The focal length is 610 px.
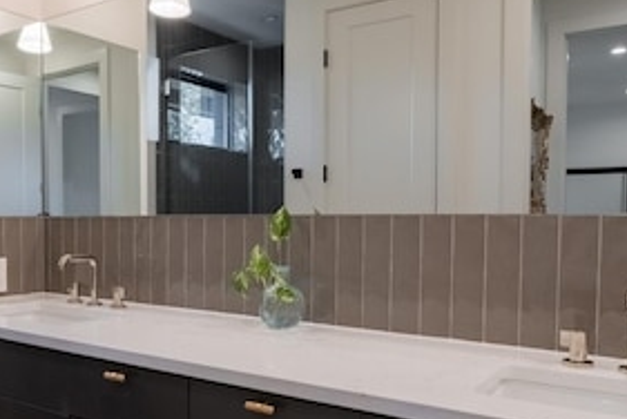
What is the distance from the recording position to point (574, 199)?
1.45 meters

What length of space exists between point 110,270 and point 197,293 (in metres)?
0.42

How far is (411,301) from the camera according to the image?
63.3 inches

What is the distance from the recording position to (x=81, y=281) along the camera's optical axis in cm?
220

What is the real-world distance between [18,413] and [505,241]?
1.31m

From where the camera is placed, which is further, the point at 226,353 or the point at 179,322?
the point at 179,322

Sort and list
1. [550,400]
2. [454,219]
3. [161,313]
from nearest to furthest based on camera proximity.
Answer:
[550,400] → [454,219] → [161,313]

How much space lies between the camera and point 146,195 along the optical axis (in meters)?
2.10

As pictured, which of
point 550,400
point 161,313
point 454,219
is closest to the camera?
point 550,400

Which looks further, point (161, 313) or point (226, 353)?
point (161, 313)

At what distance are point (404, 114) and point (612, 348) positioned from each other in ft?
2.33

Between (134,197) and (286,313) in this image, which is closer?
(286,313)

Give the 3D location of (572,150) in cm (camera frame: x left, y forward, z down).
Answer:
(-55, 147, -13)

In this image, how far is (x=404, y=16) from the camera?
165 cm

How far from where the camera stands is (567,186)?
1462 mm

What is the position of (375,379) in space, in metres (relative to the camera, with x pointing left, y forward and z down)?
(-0.11, 1.14, 0.32)

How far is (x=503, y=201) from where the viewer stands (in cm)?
151

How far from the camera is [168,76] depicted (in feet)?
6.80

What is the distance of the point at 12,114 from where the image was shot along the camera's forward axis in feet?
7.34

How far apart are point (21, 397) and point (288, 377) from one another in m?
0.84

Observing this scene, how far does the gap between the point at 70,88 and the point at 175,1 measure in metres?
0.59

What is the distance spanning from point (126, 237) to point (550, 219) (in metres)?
1.37

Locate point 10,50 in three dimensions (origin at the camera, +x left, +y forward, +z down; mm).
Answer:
(1180, 2206, -620)
